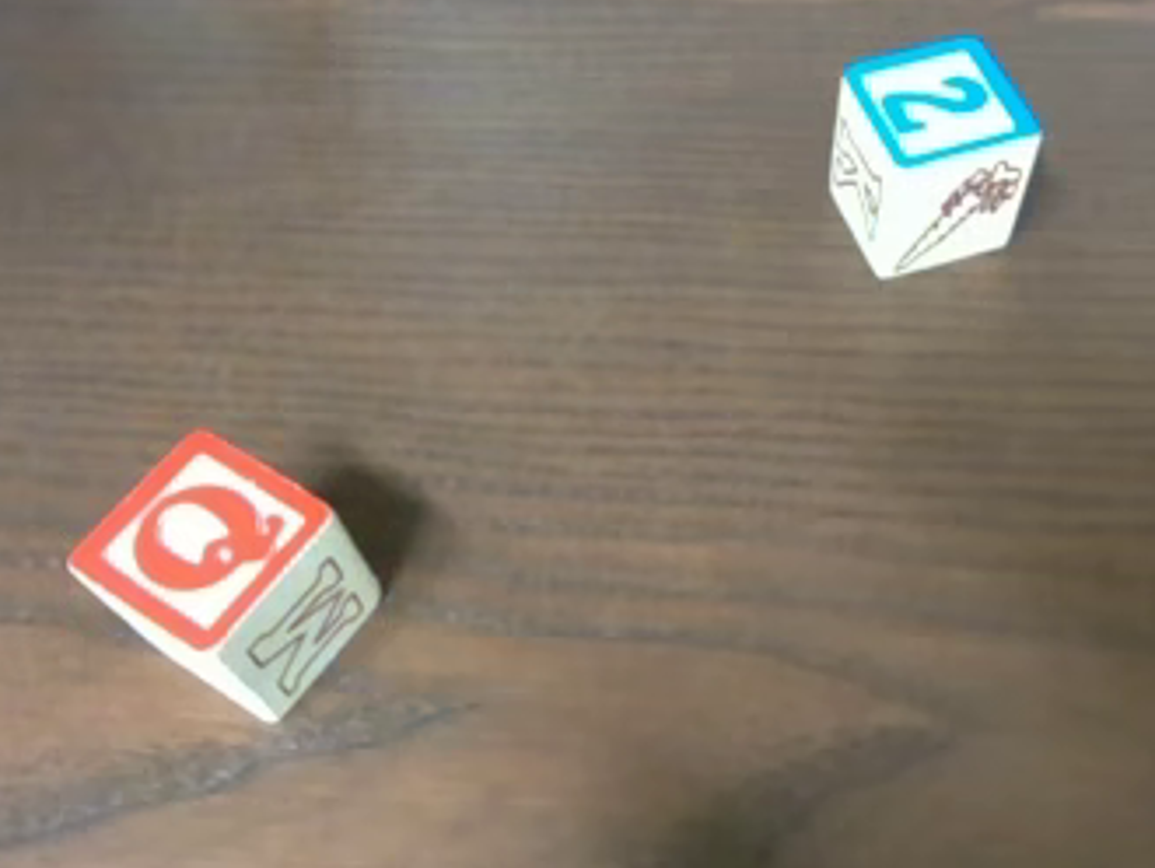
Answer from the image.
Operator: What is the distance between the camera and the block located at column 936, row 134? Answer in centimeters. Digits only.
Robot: 20.8
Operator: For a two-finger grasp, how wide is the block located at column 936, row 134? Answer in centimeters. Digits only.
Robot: 4.2
